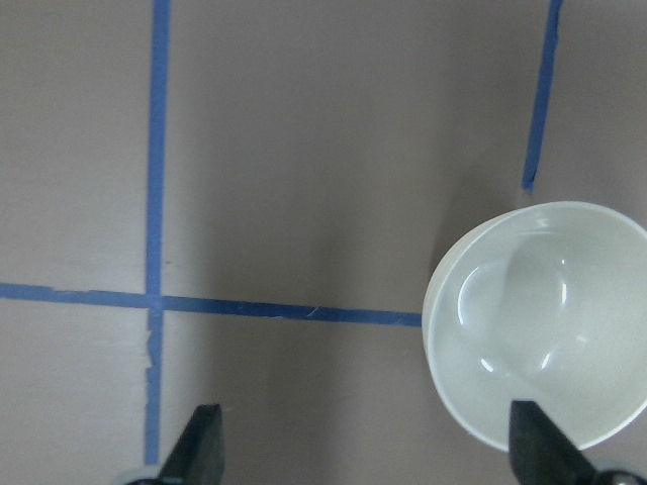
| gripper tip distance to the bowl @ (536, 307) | 24 centimeters |
